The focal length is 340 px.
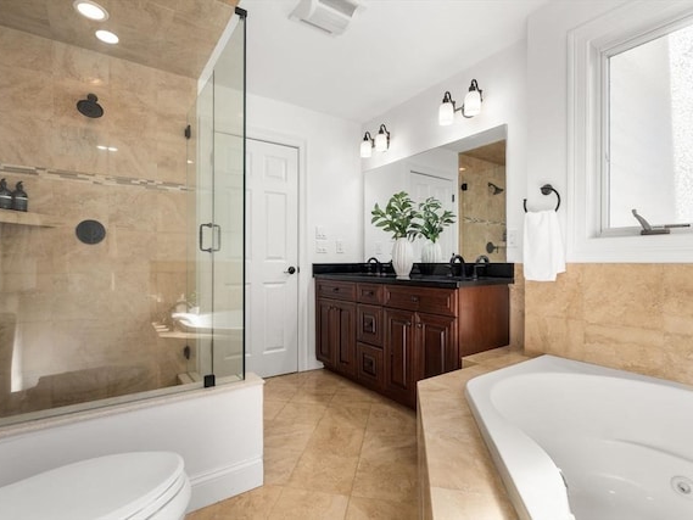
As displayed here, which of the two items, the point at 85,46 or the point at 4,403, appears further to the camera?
the point at 85,46

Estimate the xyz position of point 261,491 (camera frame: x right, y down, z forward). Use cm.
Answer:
(-37, 98, 142)

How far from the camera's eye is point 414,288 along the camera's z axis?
2088 mm

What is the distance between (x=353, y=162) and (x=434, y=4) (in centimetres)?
165

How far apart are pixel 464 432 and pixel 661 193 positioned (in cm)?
146

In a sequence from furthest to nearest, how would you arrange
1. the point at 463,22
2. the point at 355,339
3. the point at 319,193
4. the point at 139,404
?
the point at 319,193, the point at 355,339, the point at 463,22, the point at 139,404

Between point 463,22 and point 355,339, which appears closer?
point 463,22

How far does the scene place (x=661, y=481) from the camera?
1.19 meters

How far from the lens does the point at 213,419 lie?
1.36m

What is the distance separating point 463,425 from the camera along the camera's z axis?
1.06 meters

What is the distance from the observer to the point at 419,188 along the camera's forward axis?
277cm

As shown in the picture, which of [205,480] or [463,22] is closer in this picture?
[205,480]

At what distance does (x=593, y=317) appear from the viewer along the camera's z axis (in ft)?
5.38

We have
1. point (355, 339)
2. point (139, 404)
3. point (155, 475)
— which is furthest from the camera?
point (355, 339)

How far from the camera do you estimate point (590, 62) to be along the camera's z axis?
5.58ft

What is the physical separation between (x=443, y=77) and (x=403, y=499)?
2614 millimetres

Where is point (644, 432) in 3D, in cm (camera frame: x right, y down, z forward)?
(108, 63, 127)

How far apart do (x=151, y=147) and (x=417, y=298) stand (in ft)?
6.21

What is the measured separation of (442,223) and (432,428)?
1.82m

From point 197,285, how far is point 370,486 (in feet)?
4.47

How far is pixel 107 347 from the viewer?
185 centimetres

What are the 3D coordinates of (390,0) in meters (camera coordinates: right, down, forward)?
(0.22, -1.33, 1.74)

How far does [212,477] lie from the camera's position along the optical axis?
134cm
